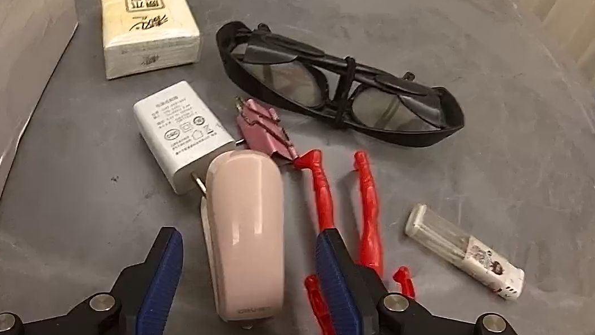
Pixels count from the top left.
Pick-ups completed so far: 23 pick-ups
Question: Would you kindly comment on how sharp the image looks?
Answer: The image is slightly soft, and the small printed text is hard to read.

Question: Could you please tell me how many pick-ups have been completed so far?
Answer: 23 pick-ups.

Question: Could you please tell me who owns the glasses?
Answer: I'm sorry, but the photo can't show who owns them.

Question: How much does the object at 262,130 measure along its longest side? Use centimeters.
Answer: 3.3 cm

Question: Please work out how wide the object at 262,130 is. Use centimeters.
Answer: 2.1 cm

Question: I want to know how far the object at 465,251 is from the camera. Use centimeters.
Answer: 14.2 cm

Question: closer one? the object at 262,130 / the pink stapler at 245,215
Answer: The pink stapler

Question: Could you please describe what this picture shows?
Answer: A two-fingered gripper with blue pads is above a grey surface holding a pink stapler, black-framed glasses, a white power adapter, a tissue pack, red toy-like limbs, a small clear tube and a pinkish-purple piece.

